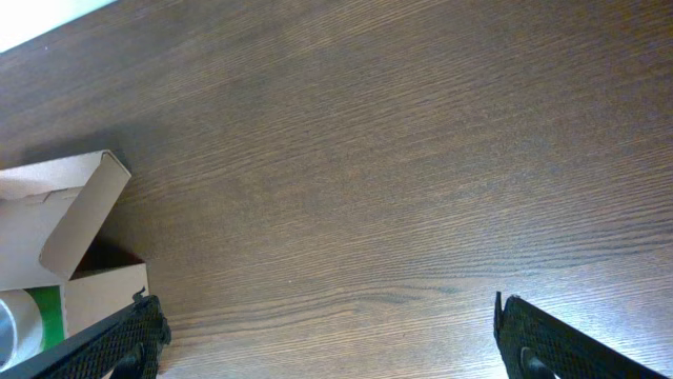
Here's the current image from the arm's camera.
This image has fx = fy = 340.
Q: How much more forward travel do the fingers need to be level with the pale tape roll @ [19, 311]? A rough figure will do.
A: 7 inches
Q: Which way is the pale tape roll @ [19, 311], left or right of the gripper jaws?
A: left
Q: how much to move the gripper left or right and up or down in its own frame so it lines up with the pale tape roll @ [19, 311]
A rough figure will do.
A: 13 inches left; 7 inches down
